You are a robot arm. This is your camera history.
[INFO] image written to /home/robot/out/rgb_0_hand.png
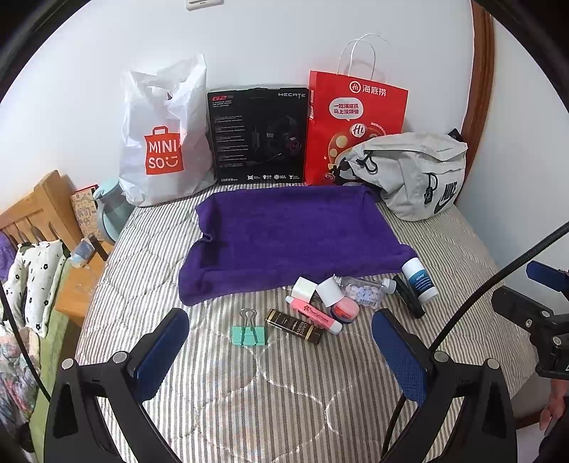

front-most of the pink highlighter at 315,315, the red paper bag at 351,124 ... the pink highlighter
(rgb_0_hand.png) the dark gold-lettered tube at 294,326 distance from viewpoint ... 274 millimeters
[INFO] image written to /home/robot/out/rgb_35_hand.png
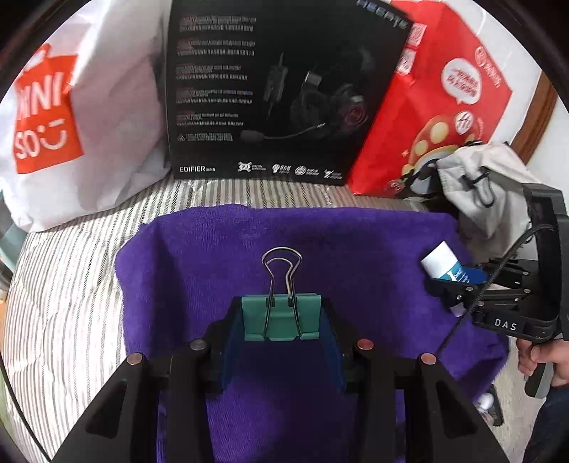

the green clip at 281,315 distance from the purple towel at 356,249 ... 119 millimeters
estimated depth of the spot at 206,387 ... 60 millimeters
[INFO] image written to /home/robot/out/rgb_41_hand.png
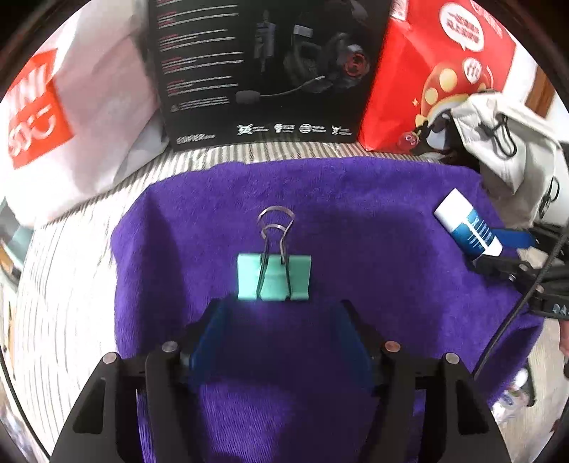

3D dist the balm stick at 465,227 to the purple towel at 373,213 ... 91 millimeters
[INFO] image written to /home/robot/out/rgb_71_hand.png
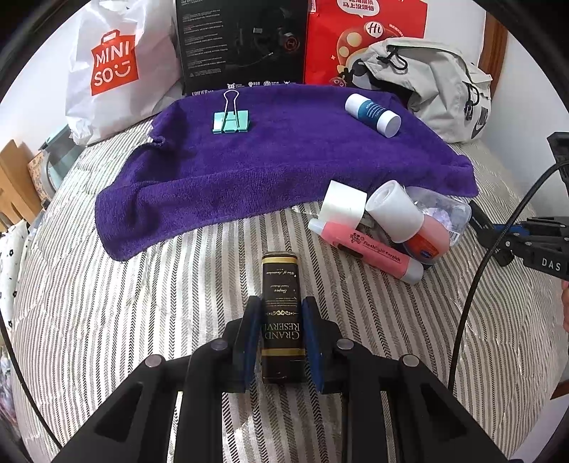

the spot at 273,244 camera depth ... 152 millimeters
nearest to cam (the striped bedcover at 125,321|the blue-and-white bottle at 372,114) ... the striped bedcover
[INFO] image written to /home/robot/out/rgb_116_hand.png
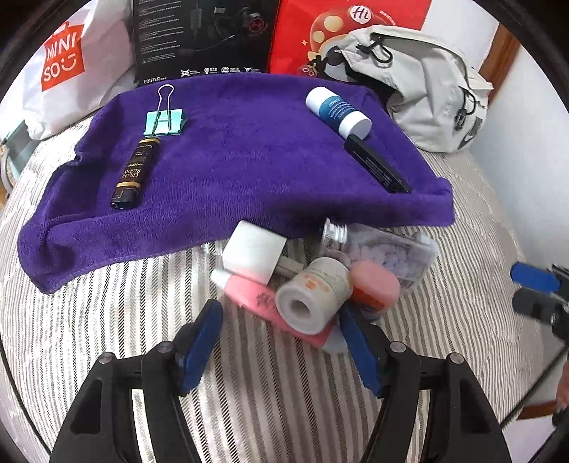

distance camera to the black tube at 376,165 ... 177 millimeters
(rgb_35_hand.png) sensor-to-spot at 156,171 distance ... 196 millimeters
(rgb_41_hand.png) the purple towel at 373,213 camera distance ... 169 millimeters
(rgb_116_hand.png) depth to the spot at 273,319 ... 113 millimeters
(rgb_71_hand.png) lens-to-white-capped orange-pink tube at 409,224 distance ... 120 millimeters
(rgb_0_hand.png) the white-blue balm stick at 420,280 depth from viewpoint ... 295 millimeters
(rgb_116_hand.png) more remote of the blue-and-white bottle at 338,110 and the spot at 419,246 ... the blue-and-white bottle at 338,110
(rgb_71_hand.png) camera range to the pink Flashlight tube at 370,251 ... 135 millimeters
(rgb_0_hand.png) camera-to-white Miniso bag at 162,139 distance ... 347 millimeters
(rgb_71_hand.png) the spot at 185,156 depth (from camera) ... 200 millimeters
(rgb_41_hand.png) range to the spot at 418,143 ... 207 millimeters
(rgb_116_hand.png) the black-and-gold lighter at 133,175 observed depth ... 138 millimeters
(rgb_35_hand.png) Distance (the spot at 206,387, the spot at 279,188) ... 217 millimeters
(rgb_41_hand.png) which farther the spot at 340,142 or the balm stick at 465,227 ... the spot at 340,142
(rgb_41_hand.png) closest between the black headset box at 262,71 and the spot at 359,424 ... the spot at 359,424
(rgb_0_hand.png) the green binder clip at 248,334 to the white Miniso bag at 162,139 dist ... 387 millimeters
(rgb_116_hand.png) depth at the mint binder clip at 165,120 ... 169 millimeters
